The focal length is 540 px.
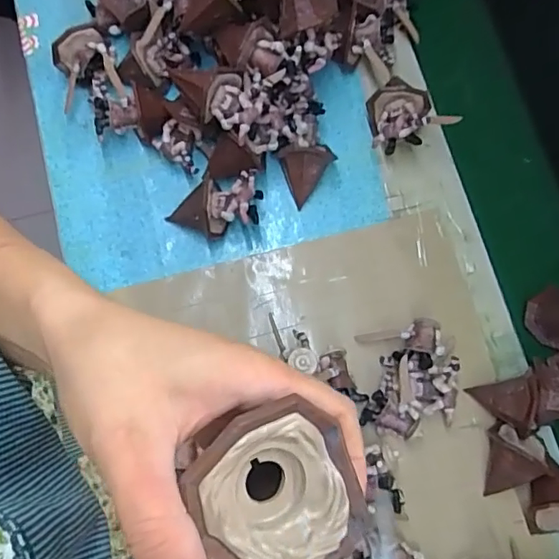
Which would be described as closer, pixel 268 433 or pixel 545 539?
pixel 268 433

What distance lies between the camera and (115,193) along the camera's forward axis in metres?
0.60

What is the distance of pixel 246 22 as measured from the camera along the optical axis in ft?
1.77

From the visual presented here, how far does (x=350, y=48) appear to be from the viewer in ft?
1.97

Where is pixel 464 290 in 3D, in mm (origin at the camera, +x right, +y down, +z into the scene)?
(196, 12, 575)

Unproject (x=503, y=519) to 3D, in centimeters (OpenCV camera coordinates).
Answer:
(21.6, 23.1, 52.5)

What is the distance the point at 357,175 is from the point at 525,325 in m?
0.24

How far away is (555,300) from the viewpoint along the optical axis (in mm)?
557

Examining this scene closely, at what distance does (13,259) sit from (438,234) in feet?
1.49

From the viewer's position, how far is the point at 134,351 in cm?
19.6

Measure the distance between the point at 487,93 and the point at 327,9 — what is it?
234 mm

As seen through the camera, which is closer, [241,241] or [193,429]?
[193,429]

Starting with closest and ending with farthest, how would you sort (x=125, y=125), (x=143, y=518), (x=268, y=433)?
(x=143, y=518) → (x=268, y=433) → (x=125, y=125)

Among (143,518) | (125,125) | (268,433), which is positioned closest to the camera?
(143,518)

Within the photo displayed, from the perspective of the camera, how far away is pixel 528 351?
0.57m

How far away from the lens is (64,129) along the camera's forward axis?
632 millimetres

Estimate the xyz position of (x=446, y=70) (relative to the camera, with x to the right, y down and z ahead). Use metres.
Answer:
(0.199, -0.249, 0.646)

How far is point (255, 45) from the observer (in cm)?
54.0

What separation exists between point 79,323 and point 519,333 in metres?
0.49

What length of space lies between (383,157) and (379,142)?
0.03m

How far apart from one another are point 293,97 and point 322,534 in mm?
484

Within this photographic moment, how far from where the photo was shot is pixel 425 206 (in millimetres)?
597

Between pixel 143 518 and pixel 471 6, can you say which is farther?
pixel 471 6
